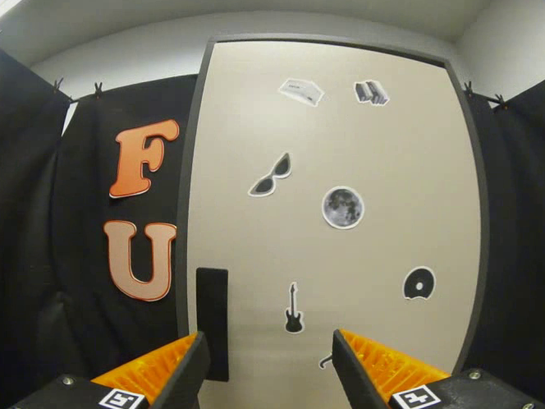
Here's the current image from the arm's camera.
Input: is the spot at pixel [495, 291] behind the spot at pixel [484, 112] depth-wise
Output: Nope.
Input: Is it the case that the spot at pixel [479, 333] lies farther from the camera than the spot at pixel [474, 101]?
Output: Nope.
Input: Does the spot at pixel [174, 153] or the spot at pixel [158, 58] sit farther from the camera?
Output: The spot at pixel [158, 58].
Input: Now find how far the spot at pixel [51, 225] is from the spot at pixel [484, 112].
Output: 203.9 centimetres.
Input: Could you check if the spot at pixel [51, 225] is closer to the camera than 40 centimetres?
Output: Nope.
